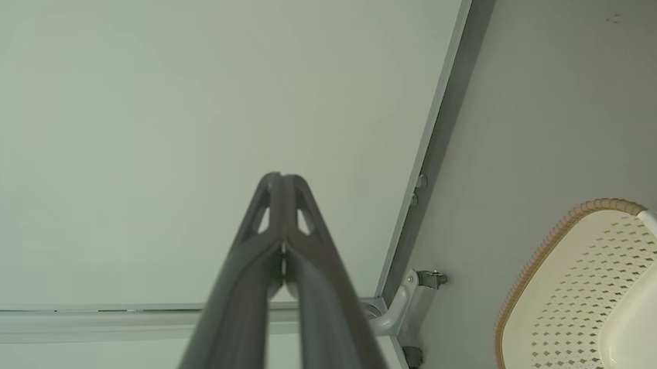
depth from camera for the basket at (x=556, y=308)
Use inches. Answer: 19.9 in.
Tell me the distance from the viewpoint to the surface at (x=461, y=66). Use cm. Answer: 85.2 cm.
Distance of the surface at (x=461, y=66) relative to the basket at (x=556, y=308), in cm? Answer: 53.3 cm.
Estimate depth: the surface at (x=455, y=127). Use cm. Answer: 88.5 cm.
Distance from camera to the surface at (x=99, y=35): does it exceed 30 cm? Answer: Yes.
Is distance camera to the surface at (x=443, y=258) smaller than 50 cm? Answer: No.
